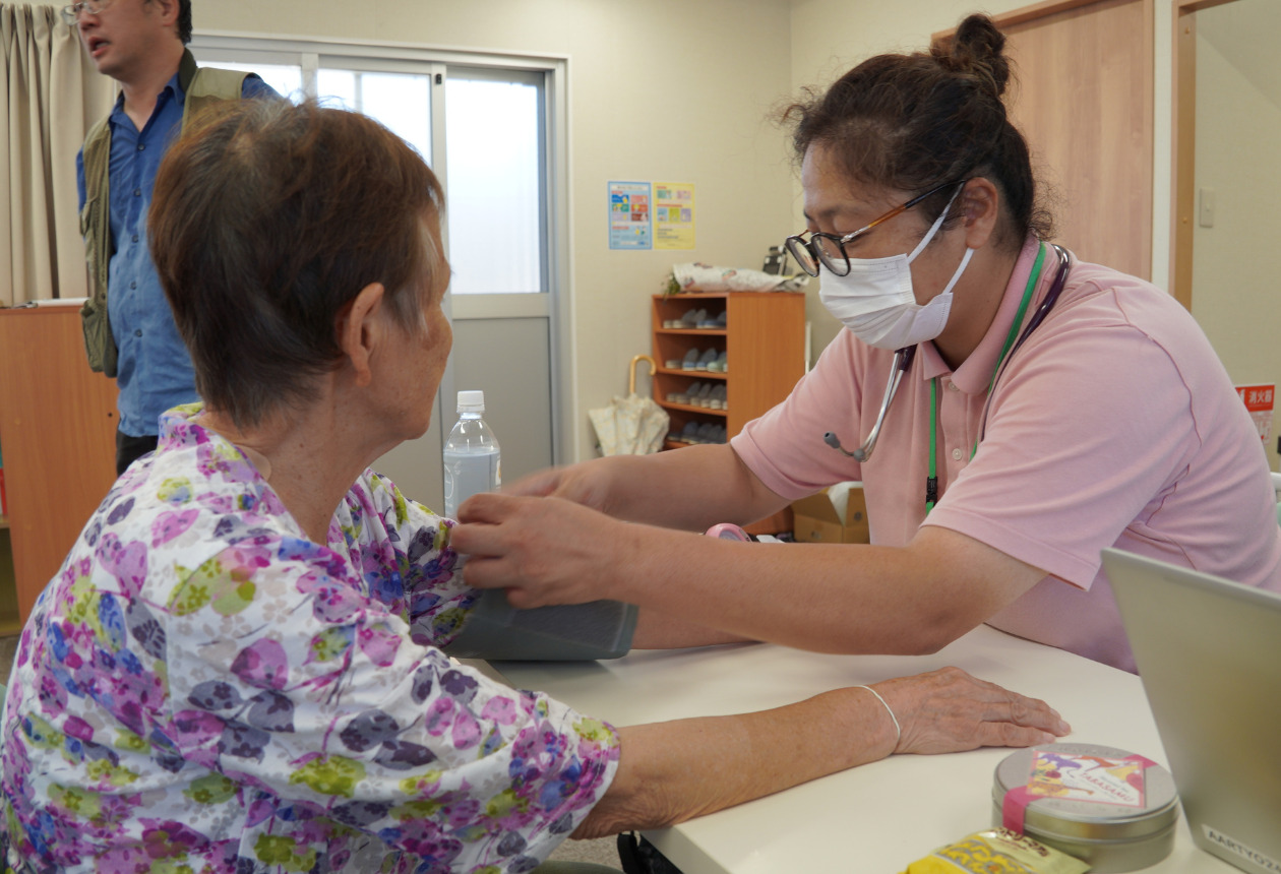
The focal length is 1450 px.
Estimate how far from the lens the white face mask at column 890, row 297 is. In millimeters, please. ~1192 mm
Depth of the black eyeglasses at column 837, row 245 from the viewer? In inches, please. ~47.2 in
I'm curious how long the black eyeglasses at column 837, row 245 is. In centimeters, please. ~16.0 cm
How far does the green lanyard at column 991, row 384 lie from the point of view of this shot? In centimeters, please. ~117.3 cm
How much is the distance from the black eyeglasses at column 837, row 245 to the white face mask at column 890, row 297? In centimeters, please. ~6.1 cm
